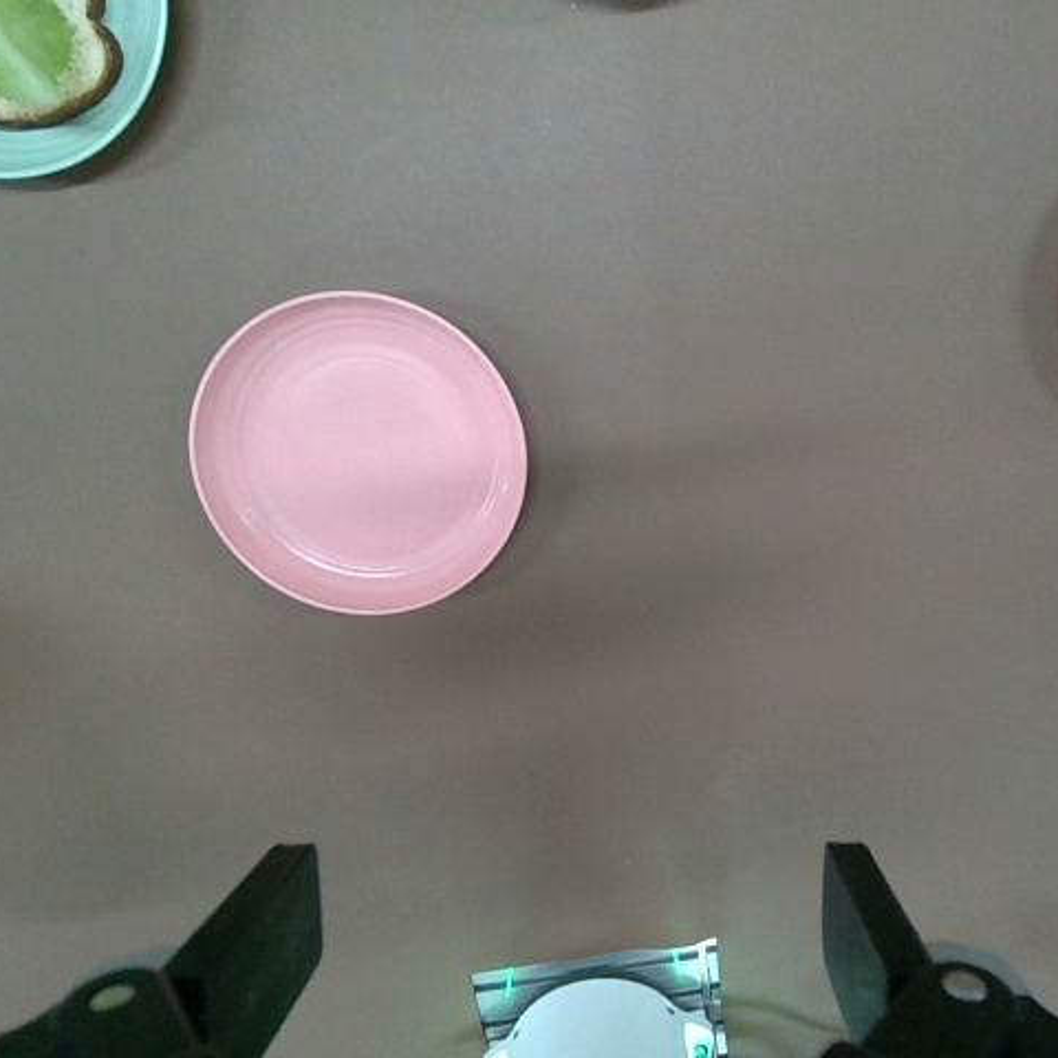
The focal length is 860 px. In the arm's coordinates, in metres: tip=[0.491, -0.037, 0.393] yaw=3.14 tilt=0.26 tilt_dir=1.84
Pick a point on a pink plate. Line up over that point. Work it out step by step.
Pink plate: at (360, 457)
Spot straight below the gripper: (564, 427)
Offset right in the picture: about -0.128 m
Offset up in the picture: about -0.013 m
Picture right, in the arm's axes = (cos(yaw), sin(yaw)) = (cos(3.14), sin(3.14)) = (-1.000, 0.002)
Picture up, in the arm's axes = (-sin(yaw), cos(yaw)) = (-0.002, -1.000)
Move = offset right * picture right + offset up * picture up = -0.128 * (-1.000, 0.002) + (-0.013) * (-0.002, -1.000) = (0.128, 0.013) m
Target = tip + move = (0.491, -0.037) + (0.128, 0.013) = (0.619, -0.024) m
Distance to move = sqrt(0.128^2 + 0.013^2) = 0.129 m
Lined up already (within 0.02 m)? 0.129 >= 0.02, so no
